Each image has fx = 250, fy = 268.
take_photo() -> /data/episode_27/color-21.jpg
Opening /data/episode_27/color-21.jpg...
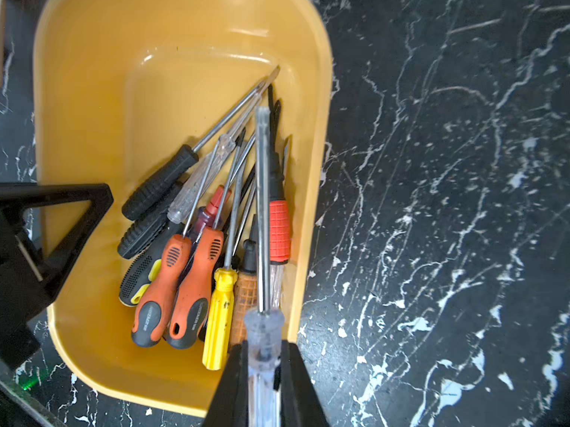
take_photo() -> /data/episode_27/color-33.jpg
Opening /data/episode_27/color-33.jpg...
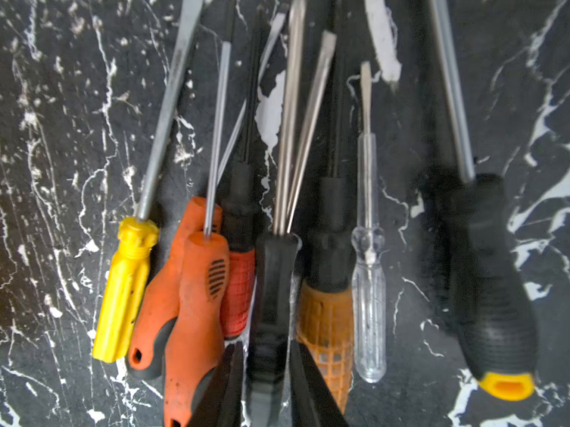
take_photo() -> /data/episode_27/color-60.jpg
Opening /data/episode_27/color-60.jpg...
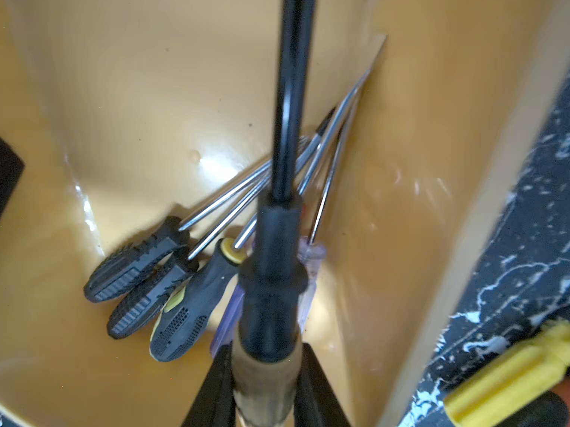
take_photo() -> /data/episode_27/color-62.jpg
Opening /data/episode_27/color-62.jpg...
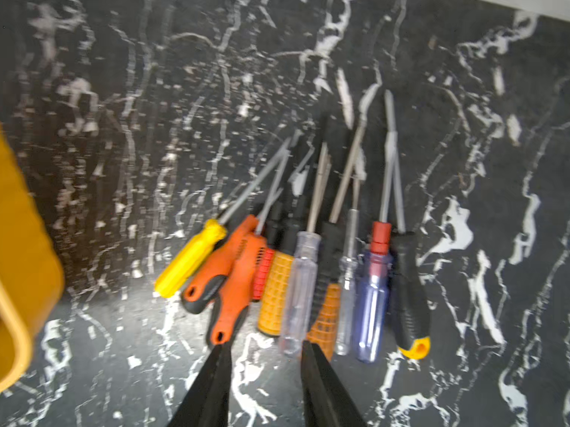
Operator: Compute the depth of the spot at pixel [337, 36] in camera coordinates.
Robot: About 19.3 cm.
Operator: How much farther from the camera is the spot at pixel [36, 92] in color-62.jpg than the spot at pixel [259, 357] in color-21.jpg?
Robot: 10.5 cm.
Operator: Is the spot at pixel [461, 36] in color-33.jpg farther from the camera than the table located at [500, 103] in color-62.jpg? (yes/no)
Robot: No.
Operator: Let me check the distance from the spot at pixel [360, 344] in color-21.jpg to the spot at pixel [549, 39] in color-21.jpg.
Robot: About 22.6 cm.
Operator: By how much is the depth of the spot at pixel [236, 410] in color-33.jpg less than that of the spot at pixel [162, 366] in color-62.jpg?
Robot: 14.1 cm.
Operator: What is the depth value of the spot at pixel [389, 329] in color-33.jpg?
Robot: About 13.0 cm.
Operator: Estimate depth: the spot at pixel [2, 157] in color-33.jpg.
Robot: About 10.8 cm.
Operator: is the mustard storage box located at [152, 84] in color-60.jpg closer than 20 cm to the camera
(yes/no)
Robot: Yes.
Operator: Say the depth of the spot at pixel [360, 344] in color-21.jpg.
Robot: About 20.4 cm.
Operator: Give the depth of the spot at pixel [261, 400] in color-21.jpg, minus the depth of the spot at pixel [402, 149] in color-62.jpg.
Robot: -12.4 cm.
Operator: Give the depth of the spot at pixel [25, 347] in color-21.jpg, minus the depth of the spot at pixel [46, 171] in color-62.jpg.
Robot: -9.3 cm.
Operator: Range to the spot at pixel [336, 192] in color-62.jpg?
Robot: About 20.3 cm.
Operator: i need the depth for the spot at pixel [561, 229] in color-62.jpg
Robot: About 21.0 cm.
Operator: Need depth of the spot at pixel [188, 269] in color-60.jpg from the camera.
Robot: About 12.4 cm.
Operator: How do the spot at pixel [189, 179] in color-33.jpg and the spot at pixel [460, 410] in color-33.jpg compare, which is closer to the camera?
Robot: The spot at pixel [189, 179] in color-33.jpg.
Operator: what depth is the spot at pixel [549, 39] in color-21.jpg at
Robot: About 16.7 cm.
